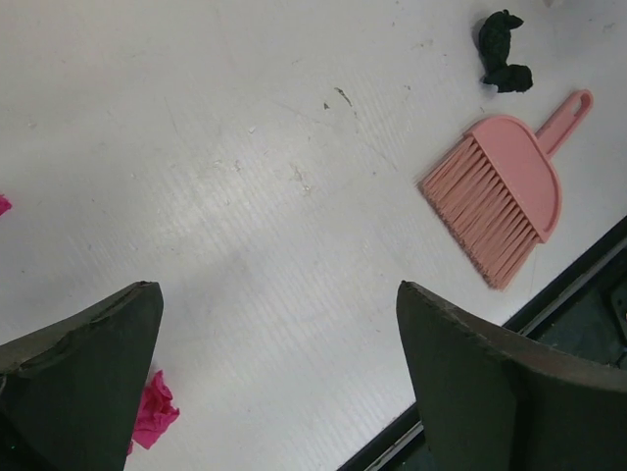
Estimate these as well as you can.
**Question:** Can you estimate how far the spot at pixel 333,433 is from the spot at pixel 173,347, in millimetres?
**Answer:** ~136 millimeters.

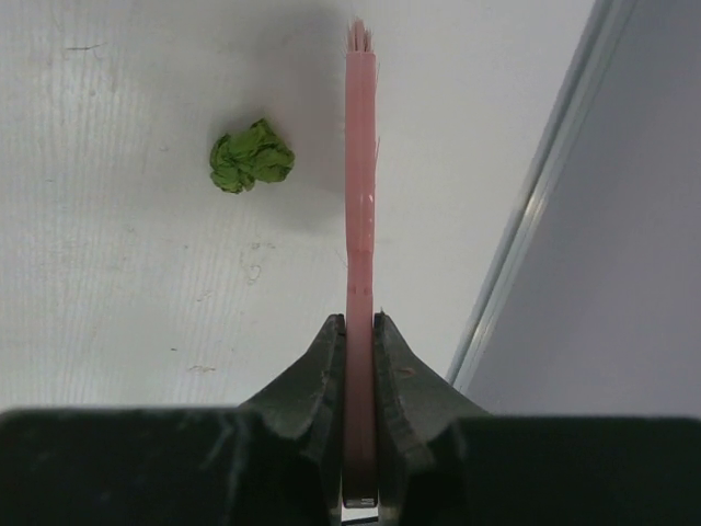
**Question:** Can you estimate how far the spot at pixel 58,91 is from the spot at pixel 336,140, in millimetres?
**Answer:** ~142 millimeters.

